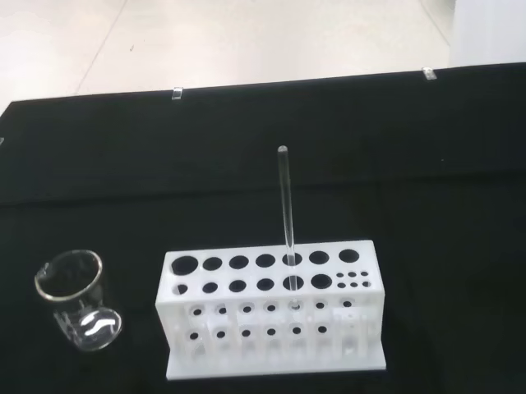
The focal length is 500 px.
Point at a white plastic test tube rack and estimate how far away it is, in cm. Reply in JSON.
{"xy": [270, 315], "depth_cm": 52.4}
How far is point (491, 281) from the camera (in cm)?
60.1
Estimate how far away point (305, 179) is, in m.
0.774
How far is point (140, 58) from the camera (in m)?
2.548
